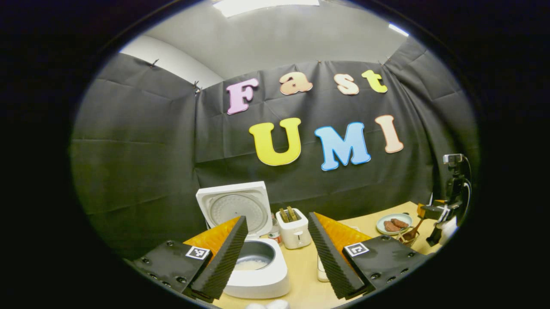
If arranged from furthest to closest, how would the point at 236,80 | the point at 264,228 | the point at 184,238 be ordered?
the point at 236,80 > the point at 184,238 > the point at 264,228

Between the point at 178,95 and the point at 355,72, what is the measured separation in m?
1.55

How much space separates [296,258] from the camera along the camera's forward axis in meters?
0.48

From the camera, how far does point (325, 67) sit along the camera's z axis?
89.8 cm

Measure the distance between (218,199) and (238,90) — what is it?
3.410 ft

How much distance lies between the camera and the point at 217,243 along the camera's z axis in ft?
0.28

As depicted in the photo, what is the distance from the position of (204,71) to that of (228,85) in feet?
4.83

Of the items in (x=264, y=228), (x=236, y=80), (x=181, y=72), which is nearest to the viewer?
(x=264, y=228)

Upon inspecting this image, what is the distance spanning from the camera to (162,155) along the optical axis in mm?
721

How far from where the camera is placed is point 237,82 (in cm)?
107.1

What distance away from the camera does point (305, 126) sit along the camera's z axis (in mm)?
913

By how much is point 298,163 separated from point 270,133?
312 millimetres

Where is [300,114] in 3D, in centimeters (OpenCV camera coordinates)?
(18.2, -33.1, 92.8)

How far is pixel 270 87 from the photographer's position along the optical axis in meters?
1.00

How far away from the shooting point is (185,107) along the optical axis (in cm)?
97.2

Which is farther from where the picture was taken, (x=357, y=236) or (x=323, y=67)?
(x=323, y=67)

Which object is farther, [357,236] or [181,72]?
[181,72]

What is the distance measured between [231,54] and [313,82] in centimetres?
192.2

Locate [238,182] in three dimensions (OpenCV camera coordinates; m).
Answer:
(-0.270, 0.227, 0.975)

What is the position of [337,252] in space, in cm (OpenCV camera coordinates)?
(4.5, 7.9, 6.7)

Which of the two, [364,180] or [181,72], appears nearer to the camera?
[364,180]

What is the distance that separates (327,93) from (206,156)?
1.10 meters

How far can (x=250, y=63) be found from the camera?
2.04m
